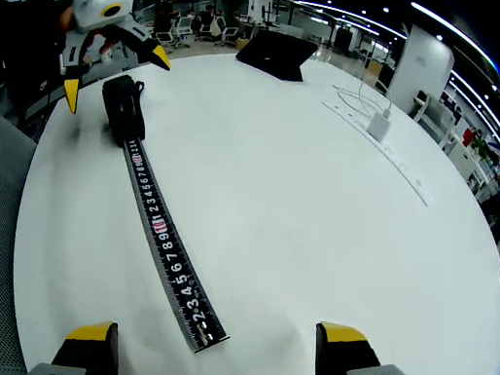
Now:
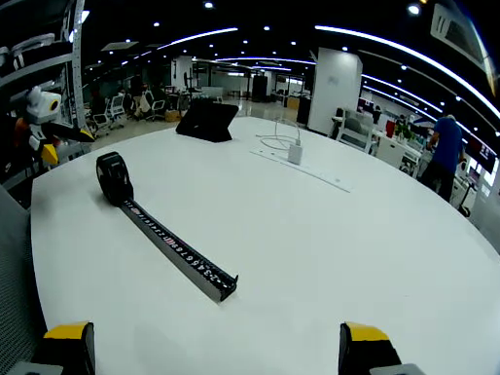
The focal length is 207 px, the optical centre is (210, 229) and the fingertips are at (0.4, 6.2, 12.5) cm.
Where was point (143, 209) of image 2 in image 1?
[146, 158]
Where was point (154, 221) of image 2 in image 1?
[150, 177]
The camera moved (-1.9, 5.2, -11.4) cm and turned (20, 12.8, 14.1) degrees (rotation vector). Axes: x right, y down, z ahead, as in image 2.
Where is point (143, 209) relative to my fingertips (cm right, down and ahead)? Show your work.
Same point in image 1: (146, 158)
Lens distortion: small
Without the rotation = (146, 158) rotated by (-20, -12.8, -14.1) degrees = (87, 254)
Disparity in x = 87 - 143 = -56 px
Pixels from centre = 87 - 210 = -123 px
Depth = (focal length · move right - pixels from centre · move ahead) / disparity = (207 · (-1.9) - (-123) · (-11.4)) / (-56) = (-393.3 - 1402.2) / (-56) = -1795.5 / (-56) = 32.1 cm
Right of the camera ≈ -10.8 cm
Down from the camera ≈ -3.2 cm
From the fingertips = (right, down, depth) - fingertips = (-10.8, -3.2, 32.1) - (0.4, 6.2, 12.5) = (-11.2, -9.4, 19.6) cm
Between the fingers? no
